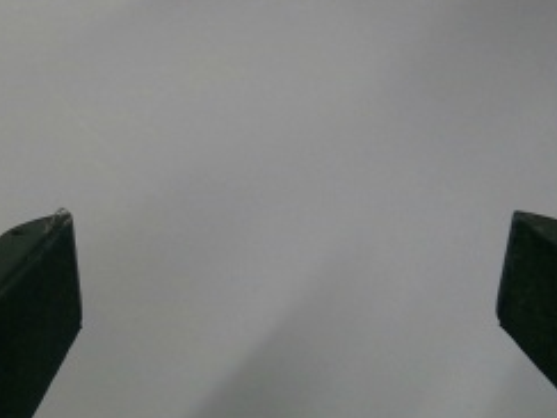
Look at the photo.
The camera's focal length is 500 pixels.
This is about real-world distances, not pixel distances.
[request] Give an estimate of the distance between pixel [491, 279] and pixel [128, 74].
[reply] 19.4 cm
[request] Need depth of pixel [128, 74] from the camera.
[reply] 25.3 cm
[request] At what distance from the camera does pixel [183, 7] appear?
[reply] 29.2 cm
